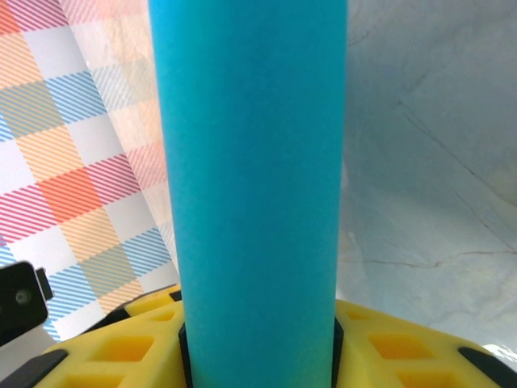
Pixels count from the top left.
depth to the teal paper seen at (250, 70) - 4.9 cm
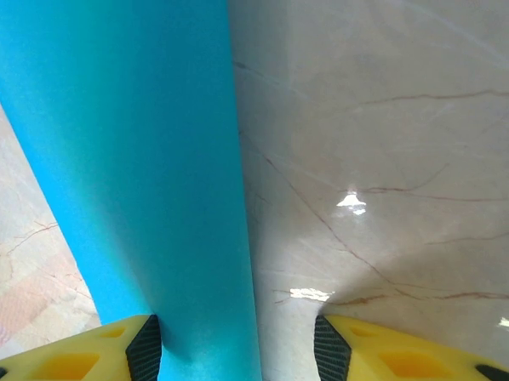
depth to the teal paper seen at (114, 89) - 6.6 cm
